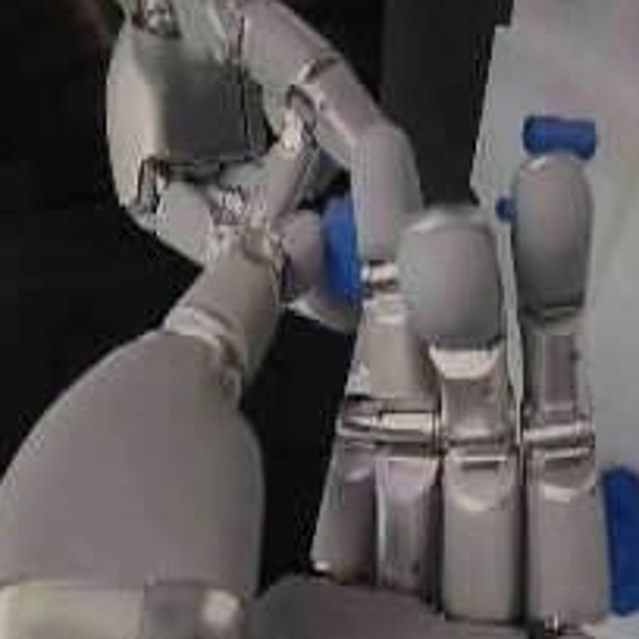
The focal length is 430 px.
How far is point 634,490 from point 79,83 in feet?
4.62

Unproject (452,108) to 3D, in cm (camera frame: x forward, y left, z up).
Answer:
(39.3, -13.4, 17.0)

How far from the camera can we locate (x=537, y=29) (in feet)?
0.76

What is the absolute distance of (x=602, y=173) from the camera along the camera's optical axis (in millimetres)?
180

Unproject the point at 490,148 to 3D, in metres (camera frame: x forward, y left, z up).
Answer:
(0.295, -0.129, 0.103)

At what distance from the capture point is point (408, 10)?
48.1 centimetres

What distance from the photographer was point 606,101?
0.17 metres

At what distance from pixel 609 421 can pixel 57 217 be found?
156.1cm

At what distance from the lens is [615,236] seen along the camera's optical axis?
0.18 m

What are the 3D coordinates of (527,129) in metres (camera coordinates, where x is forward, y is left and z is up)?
(0.182, -0.100, 0.073)

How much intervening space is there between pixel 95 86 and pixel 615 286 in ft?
4.36

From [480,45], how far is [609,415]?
259mm

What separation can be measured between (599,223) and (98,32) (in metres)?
1.26

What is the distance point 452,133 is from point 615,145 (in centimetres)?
24.5

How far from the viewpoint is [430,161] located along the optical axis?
1.522 ft

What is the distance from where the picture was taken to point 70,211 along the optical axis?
130.0 centimetres

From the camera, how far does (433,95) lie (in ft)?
1.44

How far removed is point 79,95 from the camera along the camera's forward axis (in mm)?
1094
